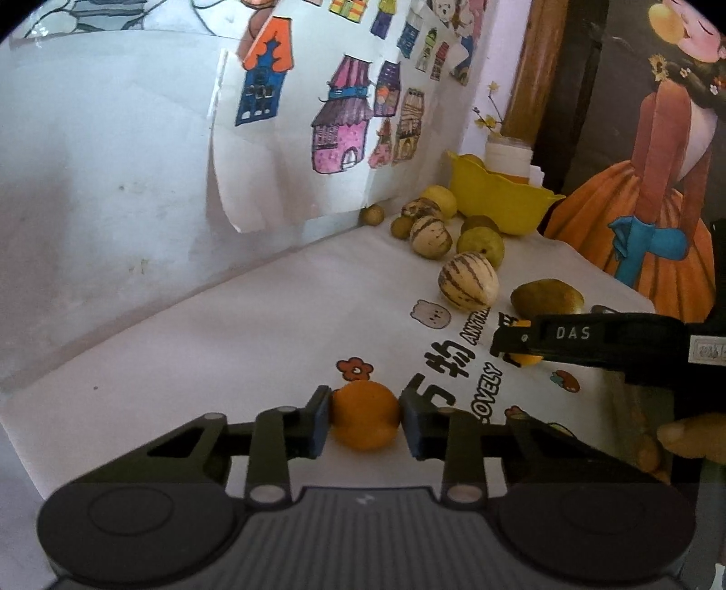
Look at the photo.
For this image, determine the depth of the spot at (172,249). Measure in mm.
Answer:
Roughly 189 millimeters
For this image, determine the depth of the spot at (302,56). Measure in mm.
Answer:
Roughly 189 millimeters
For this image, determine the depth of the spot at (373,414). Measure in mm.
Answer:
Roughly 142 millimeters
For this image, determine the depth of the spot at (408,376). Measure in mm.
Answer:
Roughly 206 millimeters
